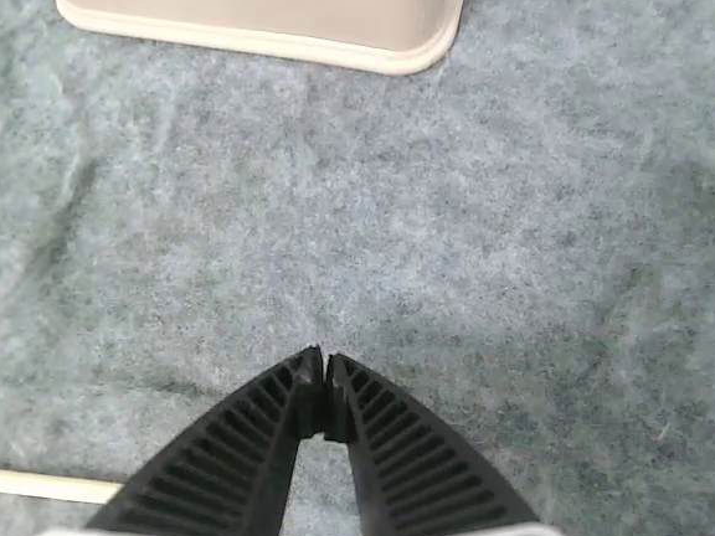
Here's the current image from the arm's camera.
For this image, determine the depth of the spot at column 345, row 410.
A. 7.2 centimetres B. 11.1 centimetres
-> B
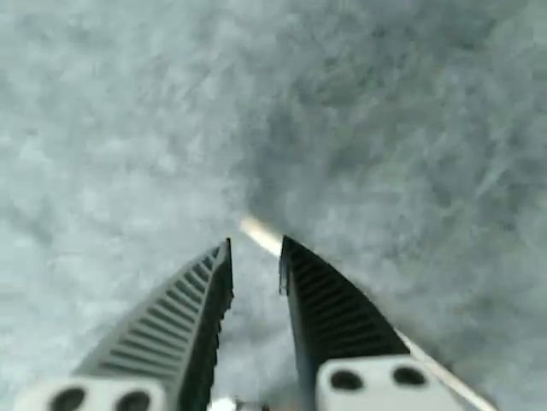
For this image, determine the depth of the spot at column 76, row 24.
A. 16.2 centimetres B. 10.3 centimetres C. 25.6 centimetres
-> B
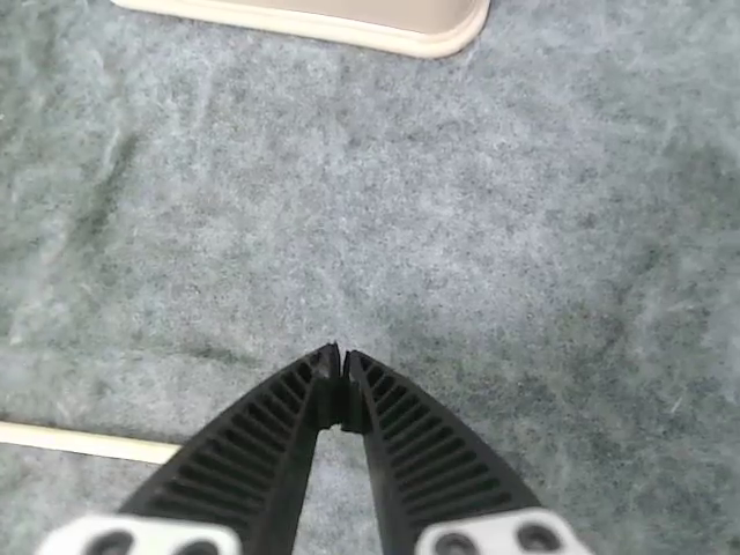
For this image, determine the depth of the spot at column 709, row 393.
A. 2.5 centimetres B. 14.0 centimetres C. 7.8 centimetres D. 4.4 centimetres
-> B
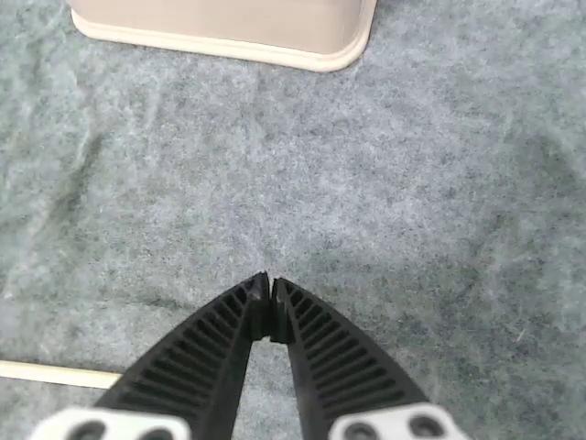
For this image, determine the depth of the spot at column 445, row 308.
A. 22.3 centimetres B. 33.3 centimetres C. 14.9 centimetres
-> C
